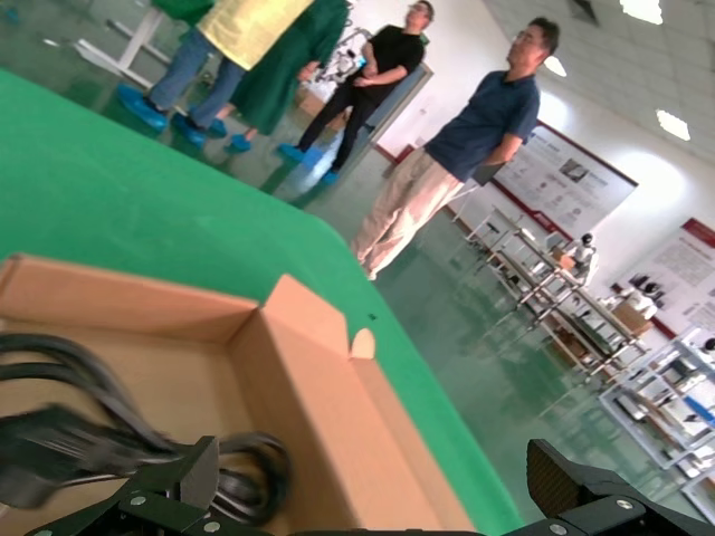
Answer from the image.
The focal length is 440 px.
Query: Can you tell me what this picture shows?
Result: A tilted view from a gripper shows an open cardboard box with black cables on a green surface, with several people standing in a large room behind it.
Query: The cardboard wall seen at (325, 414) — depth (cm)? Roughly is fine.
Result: 34 centimeters
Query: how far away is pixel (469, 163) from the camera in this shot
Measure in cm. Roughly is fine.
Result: 235 centimeters
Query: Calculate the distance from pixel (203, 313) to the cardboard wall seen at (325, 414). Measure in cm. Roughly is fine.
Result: 13 centimeters
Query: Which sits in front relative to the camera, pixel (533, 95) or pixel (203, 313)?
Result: pixel (203, 313)
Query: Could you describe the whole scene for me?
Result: In the foreground, dark gripper fingers hover near an open cardboard box holding black cables on a green surface. Behind it, several people stand on a shiny green floor, some wearing blue shoe covers. Along the white walls are information boards, with shelves and tables of equipment in front of them.
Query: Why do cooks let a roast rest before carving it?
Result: Resting helps the meat hold on to its juices when it is sliced.
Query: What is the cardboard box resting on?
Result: A green tabletop
